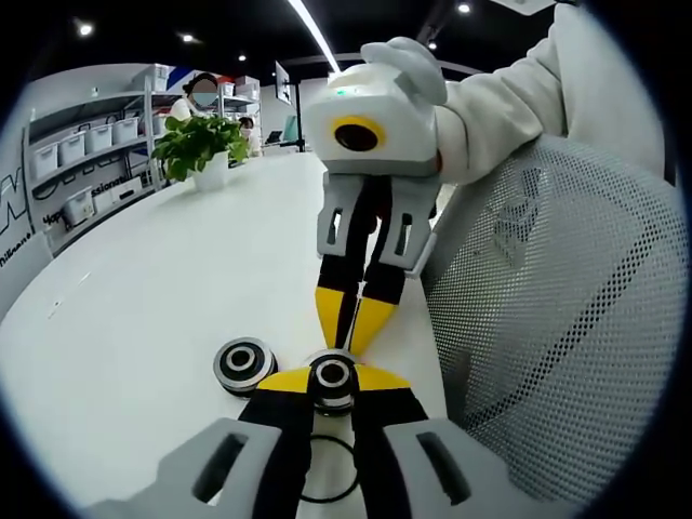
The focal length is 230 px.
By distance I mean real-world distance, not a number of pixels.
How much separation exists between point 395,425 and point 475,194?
0.783 feet

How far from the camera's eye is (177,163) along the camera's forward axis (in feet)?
1.826

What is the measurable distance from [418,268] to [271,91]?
595.1cm

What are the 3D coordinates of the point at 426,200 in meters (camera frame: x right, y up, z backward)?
(0.053, 0.041, -0.134)

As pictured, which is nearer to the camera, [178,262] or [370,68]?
[370,68]

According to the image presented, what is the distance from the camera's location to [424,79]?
3.38 inches

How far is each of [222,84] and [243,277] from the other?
3.731 metres

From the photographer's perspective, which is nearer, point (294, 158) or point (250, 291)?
point (250, 291)

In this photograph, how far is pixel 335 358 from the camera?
0.135 metres

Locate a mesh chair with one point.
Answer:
(541, 325)

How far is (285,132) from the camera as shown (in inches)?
69.72

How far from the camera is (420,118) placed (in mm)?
96

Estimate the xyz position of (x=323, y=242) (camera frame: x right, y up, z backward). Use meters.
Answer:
(-0.013, 0.015, -0.158)

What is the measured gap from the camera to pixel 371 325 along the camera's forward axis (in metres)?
0.139

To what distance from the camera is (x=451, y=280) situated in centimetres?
22.7

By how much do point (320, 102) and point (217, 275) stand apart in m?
0.227

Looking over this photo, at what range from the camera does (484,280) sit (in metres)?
0.184

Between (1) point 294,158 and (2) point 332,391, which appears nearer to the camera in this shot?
(2) point 332,391

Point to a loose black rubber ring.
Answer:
[330, 476]
